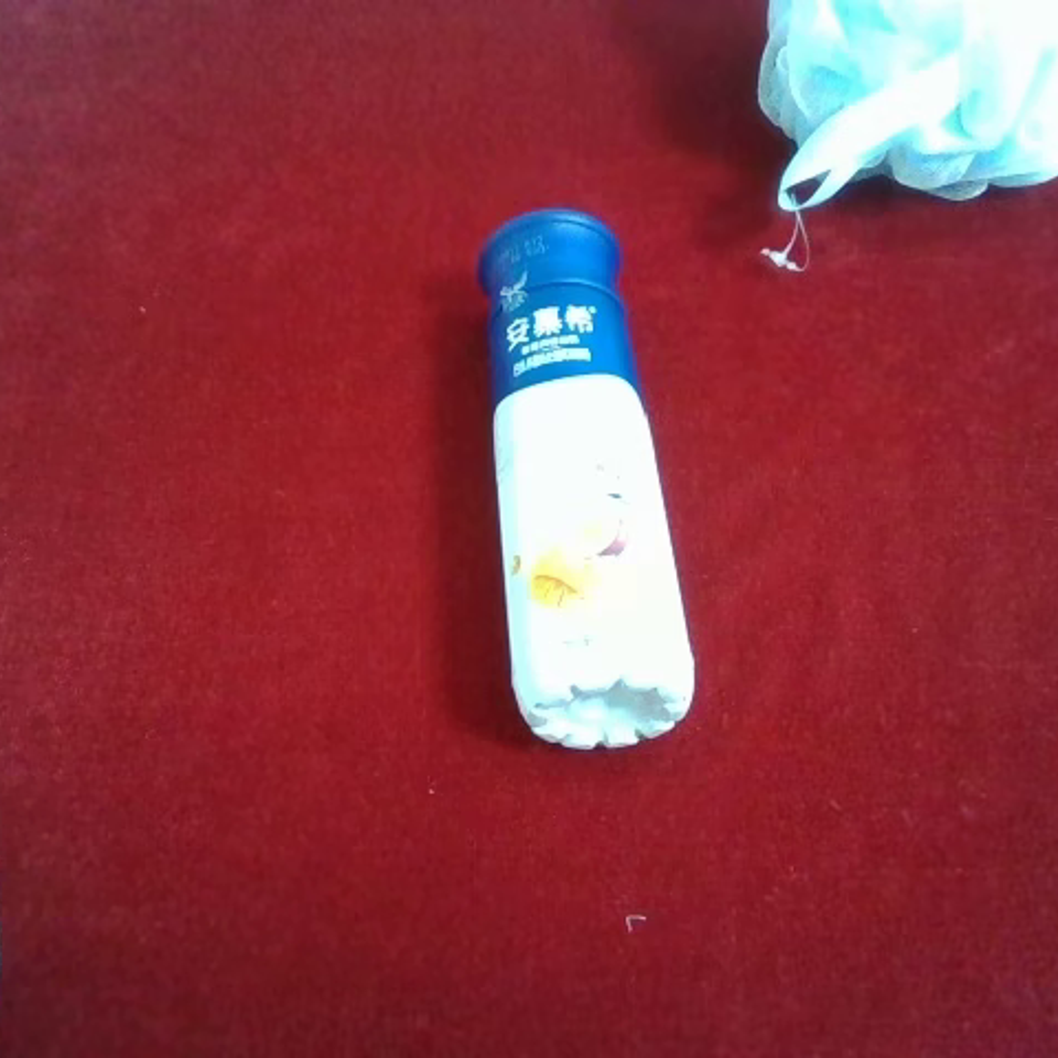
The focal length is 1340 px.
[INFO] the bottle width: 46 mm
